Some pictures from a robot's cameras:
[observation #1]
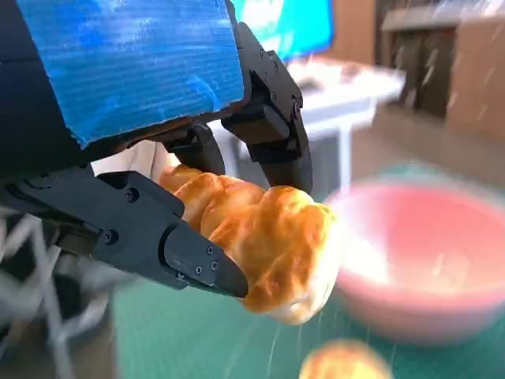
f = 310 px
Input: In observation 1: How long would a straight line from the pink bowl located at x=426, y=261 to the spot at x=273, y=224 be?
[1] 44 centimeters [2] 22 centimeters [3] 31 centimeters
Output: [3]
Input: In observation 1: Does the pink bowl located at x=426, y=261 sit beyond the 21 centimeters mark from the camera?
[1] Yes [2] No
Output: [1]
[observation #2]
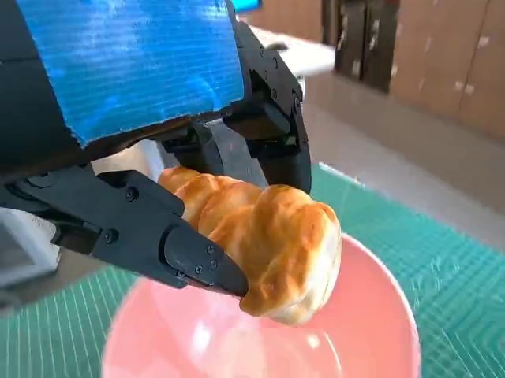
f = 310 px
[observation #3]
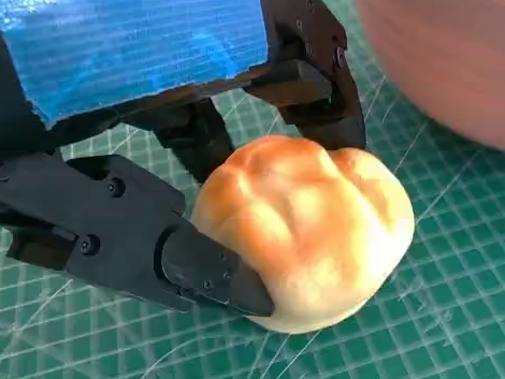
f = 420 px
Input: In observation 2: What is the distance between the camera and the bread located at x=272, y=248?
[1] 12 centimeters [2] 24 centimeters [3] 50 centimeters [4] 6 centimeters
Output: [1]
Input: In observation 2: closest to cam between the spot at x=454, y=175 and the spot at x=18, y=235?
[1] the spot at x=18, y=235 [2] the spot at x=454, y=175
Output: [1]
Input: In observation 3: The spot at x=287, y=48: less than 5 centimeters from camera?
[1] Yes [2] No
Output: [2]
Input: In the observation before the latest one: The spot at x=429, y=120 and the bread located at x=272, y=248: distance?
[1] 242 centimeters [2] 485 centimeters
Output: [1]
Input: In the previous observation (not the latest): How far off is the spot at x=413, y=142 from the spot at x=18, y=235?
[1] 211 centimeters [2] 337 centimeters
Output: [1]
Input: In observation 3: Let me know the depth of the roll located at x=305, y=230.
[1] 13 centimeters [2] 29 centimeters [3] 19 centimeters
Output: [1]
